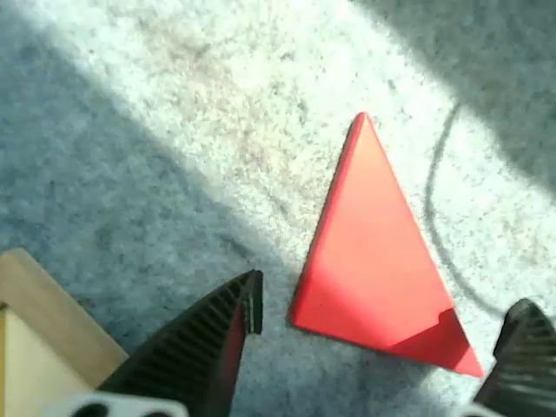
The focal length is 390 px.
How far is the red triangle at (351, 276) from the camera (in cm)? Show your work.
Actual size ~ 4.8 cm
Edge pixels: (293, 303), (424, 243)
Apparent size = sqrt((424 - 293)**2 + (303 - 243)**2) = 144 px
Depth = focal length * actual size / apparent size = 390 * 4.8 / 144 = 13.0 cm
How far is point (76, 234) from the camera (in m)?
0.119
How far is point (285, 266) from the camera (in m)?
0.129
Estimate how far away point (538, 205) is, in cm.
13.9
